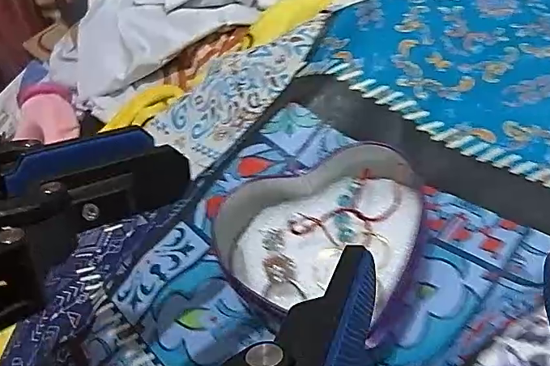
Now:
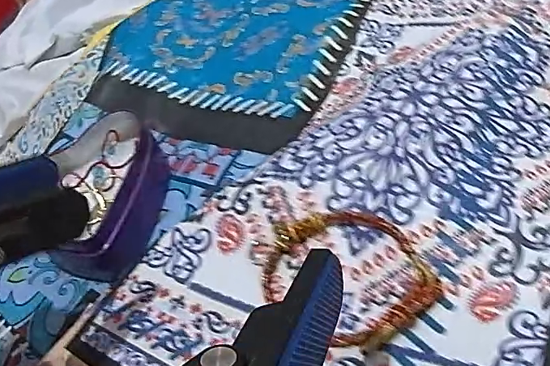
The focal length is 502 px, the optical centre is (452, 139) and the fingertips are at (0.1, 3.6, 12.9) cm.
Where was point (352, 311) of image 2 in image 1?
out of view
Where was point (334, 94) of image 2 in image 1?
out of view
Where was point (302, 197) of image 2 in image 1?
out of view
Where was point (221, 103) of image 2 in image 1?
[491, 155]
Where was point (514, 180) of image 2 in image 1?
out of view
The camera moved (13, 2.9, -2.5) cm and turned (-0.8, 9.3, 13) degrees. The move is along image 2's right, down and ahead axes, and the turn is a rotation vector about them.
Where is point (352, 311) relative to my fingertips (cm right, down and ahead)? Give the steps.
In image 1: out of view, so can't triangulate
Depth ~ 16.4 cm
Right of the camera ~ -3.4 cm
Down from the camera ~ 6.0 cm
Offset = (right, down, depth) - fingertips = (-3.4, 6.0, 16.4) - (0.1, 3.6, 12.9) = (-3.5, 2.4, 3.5) cm
Between the fingers? no
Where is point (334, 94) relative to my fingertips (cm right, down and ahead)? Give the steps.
In image 1: out of view, so can't triangulate
Depth ~ 30.0 cm
Right of the camera = (x - centre x) * depth / focal length = (334 - 452) * 30.0 / 502 = -7.1 cm
Down from the camera = (y - centre y) * depth / focal length = (94 - 139) * 30.0 / 502 = -2.7 cm
Offset = (right, down, depth) - fingertips = (-7.1, -2.7, 30.0) - (0.1, 3.6, 12.9) = (-7.2, -6.3, 17.1) cm
Between the fingers? no
